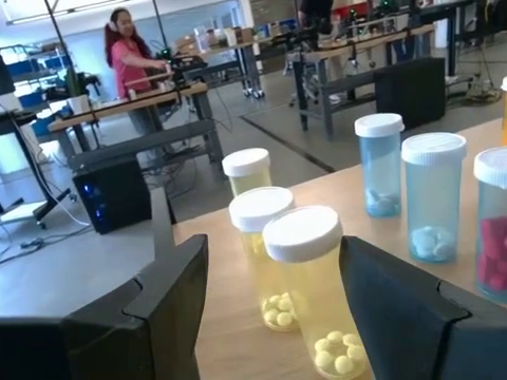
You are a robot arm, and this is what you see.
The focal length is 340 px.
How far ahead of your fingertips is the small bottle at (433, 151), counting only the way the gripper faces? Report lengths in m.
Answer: 0.053 m
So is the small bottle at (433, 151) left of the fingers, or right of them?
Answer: Right
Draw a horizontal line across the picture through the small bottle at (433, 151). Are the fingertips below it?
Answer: Yes
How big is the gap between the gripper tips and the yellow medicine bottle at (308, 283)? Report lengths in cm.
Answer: 1.3 cm
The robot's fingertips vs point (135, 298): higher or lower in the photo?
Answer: Higher
